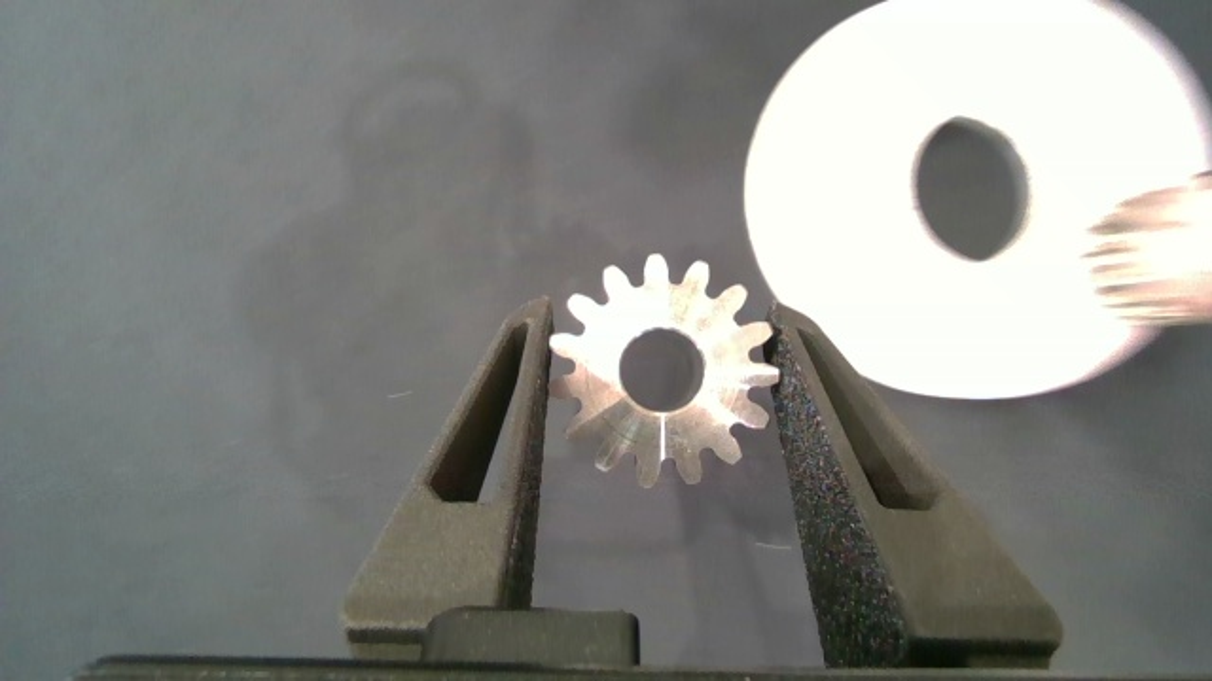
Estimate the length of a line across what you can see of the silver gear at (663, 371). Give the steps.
Actual size: about 3.7 cm
Endpoints: (572, 371), (777, 371)
Apparent size = 777 - 572 = 205 px
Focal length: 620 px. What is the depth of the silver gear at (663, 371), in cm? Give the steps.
Distance from the camera = focal length * actual size / apparent size = 620 * 3.7 / 205 = 11.2 cm
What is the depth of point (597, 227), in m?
0.211
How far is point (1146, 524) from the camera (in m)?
0.201
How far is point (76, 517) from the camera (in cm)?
22.2
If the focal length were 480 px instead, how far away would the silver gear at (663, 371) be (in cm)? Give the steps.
Distance from the camera = focal length * actual size / apparent size = 480 * 3.7 / 205 = 8.7 cm
